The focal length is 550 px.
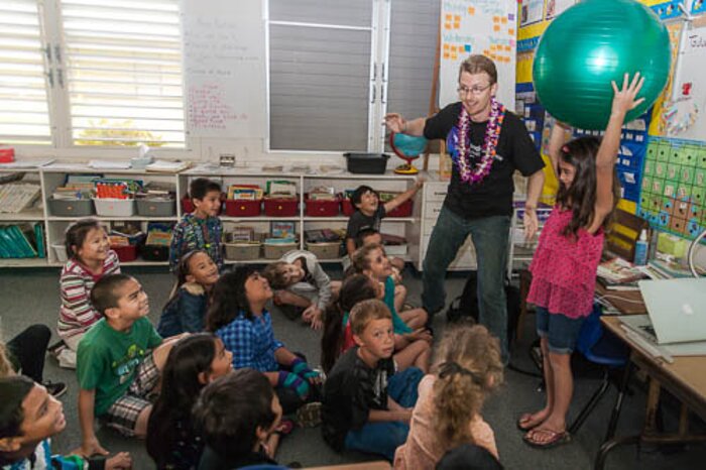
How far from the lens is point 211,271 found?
266cm

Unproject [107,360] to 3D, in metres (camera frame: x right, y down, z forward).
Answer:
(-0.93, 0.47, 2.08)

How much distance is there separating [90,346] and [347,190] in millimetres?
2810

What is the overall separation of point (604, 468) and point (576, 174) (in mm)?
1131

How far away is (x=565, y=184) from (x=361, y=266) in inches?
44.5

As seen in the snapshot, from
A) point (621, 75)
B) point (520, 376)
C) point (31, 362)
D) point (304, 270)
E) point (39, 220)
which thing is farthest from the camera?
point (39, 220)

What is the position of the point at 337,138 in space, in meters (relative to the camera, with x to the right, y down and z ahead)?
(-0.13, -0.80, 4.58)

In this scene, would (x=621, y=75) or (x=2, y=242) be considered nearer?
(x=621, y=75)

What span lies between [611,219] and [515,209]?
1.87 m

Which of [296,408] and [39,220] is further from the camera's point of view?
[39,220]

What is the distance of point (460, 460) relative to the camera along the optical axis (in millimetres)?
1052

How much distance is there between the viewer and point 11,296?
12.2ft

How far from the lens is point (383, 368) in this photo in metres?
2.06

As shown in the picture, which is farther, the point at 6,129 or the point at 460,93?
the point at 6,129

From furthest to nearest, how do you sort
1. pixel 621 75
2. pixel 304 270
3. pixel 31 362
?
pixel 304 270 → pixel 31 362 → pixel 621 75

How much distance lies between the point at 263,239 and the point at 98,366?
249 centimetres

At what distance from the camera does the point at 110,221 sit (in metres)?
4.31

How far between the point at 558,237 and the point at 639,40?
29.2 inches

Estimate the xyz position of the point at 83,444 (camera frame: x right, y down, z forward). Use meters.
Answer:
(-1.00, 0.78, 2.04)

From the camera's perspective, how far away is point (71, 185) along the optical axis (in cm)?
414

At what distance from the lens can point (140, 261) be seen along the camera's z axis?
4176 mm

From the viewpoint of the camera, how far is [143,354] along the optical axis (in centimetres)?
226

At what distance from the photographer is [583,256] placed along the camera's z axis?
6.83 feet
